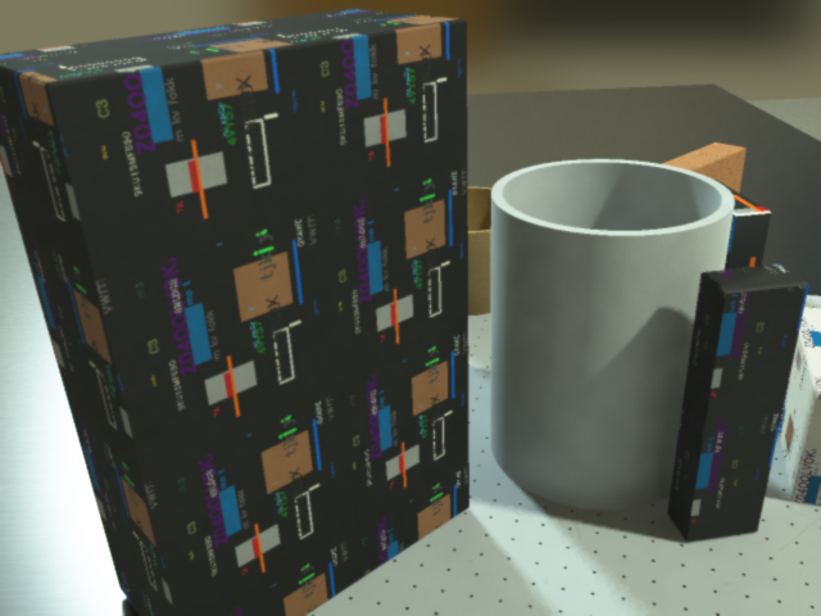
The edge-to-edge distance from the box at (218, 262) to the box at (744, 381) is 8.4 cm.
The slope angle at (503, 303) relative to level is 90°.
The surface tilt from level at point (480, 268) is 78°.
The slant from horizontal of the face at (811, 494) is 90°.
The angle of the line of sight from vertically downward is 63°.
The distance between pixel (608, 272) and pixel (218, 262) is 14.3 cm.
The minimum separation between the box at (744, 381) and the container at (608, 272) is 0.8 cm.
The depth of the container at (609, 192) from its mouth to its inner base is 12.1 cm.
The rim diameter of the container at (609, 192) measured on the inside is 8.7 cm.
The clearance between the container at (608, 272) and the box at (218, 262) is 2.7 cm.
